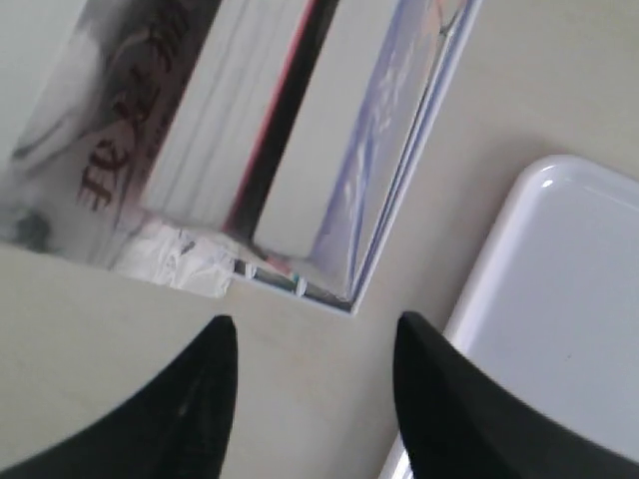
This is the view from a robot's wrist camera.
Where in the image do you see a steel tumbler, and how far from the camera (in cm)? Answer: I don't see a steel tumbler.
